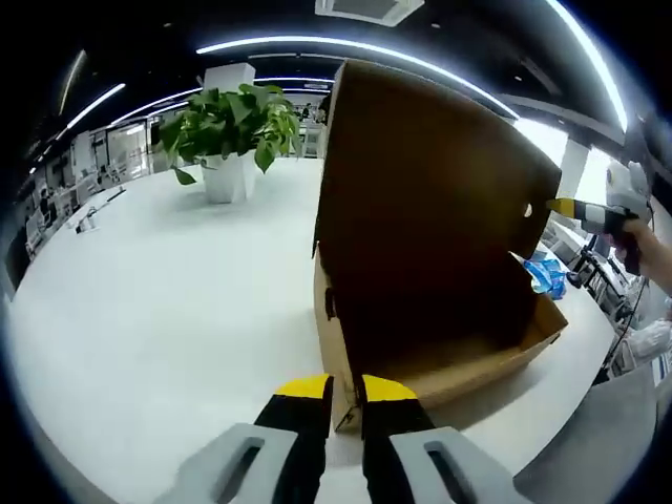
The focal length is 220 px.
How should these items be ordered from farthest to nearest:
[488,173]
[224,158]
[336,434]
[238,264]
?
[224,158] > [238,264] > [488,173] > [336,434]

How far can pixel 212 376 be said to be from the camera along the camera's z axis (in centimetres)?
17.2

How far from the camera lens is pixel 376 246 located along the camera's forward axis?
21.8 cm

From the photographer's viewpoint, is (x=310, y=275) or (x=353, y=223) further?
(x=310, y=275)

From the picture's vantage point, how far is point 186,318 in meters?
0.214

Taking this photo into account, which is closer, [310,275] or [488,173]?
[488,173]

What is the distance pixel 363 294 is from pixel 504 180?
0.226 metres

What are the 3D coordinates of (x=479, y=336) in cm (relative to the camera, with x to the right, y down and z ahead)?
(18.0, 8.6, 25.5)

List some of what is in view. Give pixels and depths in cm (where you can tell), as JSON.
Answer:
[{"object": "brown cardboard shoe box", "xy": [441, 368], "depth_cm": 21.5}, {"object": "white table", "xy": [158, 314]}, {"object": "potted plant", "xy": [226, 131], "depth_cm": 31.8}]

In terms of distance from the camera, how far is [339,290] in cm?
24.4

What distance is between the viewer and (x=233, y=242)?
34.7 cm

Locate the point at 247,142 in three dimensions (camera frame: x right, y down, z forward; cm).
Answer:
(-21.1, -27.7, 37.2)

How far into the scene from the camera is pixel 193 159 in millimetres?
350

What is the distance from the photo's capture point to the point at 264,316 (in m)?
0.242

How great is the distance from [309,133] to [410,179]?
2931 mm

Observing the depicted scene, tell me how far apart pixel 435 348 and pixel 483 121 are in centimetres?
26.2

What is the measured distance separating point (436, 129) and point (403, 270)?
15.7 centimetres

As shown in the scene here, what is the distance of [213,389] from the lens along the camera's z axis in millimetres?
163
